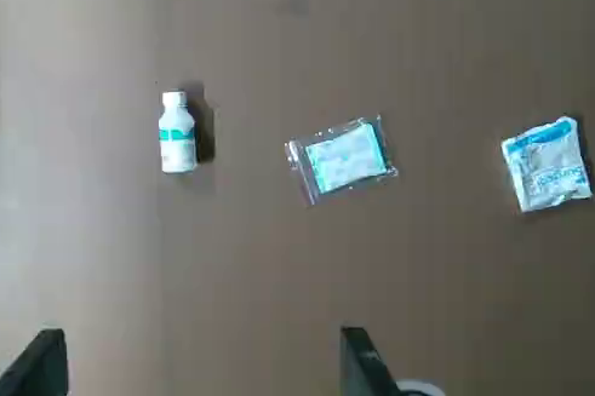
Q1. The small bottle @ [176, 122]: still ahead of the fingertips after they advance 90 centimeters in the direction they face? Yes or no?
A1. no

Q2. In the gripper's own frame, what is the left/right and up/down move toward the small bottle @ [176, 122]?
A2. left 6.3 centimeters, then up 6.1 centimeters

